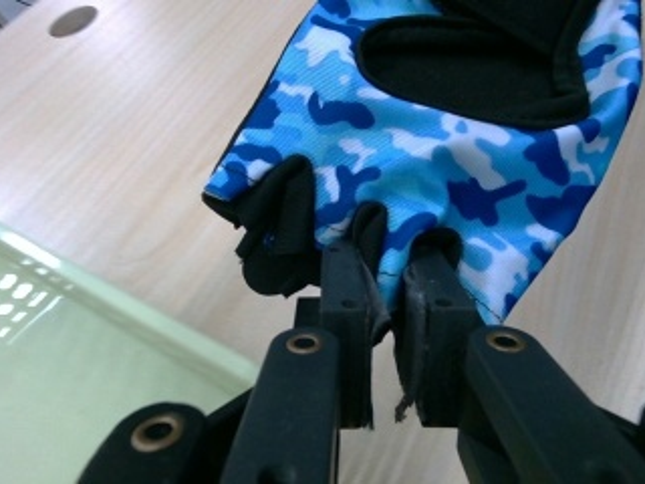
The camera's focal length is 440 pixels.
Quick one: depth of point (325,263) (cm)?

8.6 cm

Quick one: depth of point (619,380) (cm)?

16.5 cm

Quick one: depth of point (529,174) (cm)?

9.0 cm

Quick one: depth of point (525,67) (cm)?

10.0 cm

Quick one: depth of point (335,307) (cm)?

7.3 cm

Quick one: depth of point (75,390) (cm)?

21.3 cm

